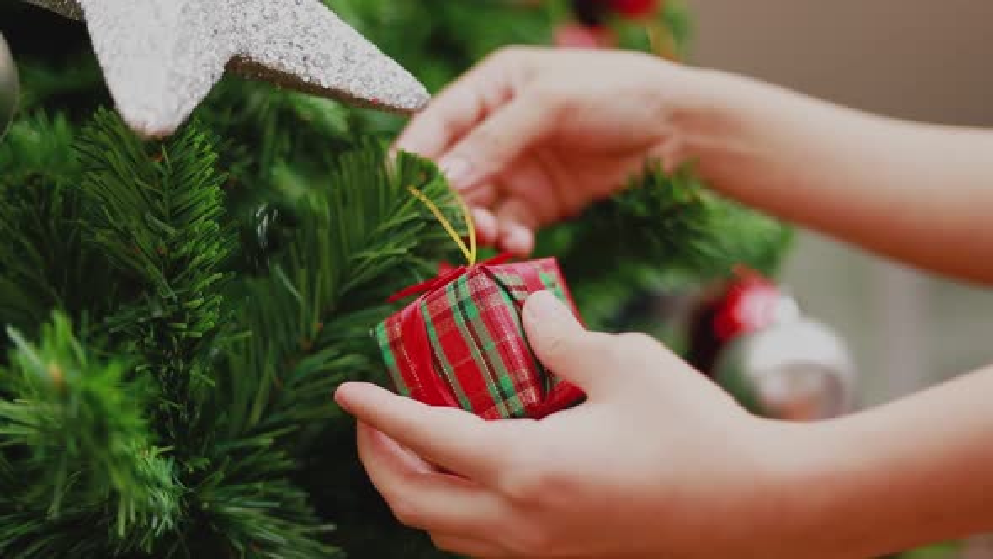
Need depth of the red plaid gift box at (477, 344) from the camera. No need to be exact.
39 centimeters.
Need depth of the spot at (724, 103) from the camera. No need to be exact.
55 centimeters.
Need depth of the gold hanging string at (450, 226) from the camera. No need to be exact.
43 centimeters.
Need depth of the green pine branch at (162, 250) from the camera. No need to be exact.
36 centimeters.
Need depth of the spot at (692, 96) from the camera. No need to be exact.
54 centimeters.
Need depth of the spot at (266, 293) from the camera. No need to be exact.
42 centimeters.
